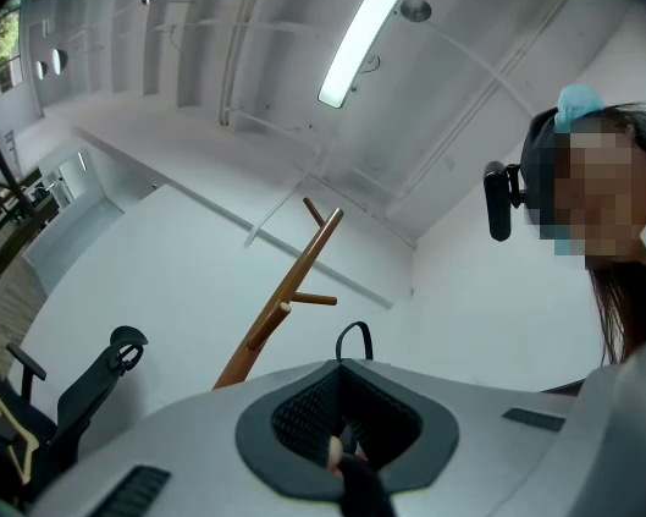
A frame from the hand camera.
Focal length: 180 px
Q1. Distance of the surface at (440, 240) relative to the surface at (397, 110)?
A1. 1.33 m.

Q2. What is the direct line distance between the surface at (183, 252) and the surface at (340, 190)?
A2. 1.62 m.

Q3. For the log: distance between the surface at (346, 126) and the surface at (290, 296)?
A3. 2.06 m.

